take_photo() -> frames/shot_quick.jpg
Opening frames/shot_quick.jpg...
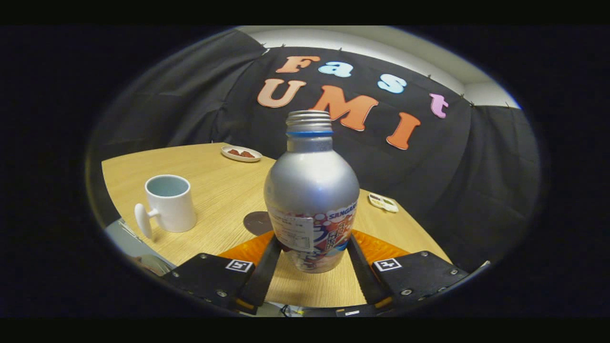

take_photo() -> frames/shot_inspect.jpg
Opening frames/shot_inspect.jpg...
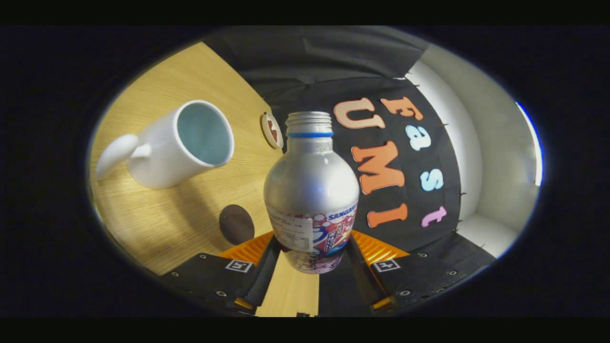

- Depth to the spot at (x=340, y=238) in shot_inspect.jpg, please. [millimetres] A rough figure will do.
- 107 millimetres
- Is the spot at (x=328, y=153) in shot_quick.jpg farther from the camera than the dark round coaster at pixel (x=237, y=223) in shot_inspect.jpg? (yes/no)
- no
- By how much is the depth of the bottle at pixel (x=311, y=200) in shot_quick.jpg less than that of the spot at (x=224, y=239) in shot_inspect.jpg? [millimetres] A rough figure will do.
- 113 millimetres
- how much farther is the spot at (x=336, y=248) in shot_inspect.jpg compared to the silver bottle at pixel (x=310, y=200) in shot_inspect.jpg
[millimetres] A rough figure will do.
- 24 millimetres
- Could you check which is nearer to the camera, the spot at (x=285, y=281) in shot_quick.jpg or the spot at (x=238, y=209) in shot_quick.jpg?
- the spot at (x=285, y=281) in shot_quick.jpg
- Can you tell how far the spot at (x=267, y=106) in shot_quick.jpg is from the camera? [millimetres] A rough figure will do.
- 953 millimetres
